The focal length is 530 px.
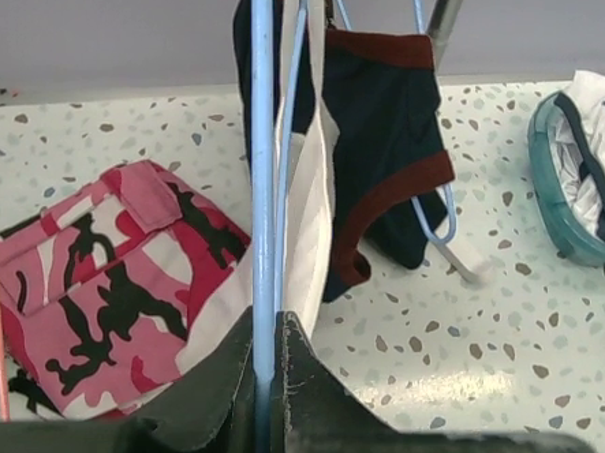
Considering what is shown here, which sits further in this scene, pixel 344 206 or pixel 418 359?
pixel 418 359

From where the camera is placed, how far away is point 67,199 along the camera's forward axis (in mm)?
630

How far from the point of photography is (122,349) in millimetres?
556

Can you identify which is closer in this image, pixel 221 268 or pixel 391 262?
pixel 221 268

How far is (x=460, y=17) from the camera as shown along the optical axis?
0.723 metres

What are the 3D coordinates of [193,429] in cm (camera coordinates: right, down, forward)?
(-1.4, 2.7, 7.0)

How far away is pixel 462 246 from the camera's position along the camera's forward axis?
0.657 metres

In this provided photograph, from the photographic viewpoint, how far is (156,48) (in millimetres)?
717

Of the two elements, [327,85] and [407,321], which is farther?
[407,321]

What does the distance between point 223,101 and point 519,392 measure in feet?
1.758

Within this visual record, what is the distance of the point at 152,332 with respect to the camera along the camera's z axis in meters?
0.566

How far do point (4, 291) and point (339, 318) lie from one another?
370mm

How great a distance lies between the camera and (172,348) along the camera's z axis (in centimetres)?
55.8

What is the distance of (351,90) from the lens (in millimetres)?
359

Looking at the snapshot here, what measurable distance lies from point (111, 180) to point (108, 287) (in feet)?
0.432

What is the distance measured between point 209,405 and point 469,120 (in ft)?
2.487

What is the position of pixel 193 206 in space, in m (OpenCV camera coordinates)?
(-0.131, -0.024, 0.641)
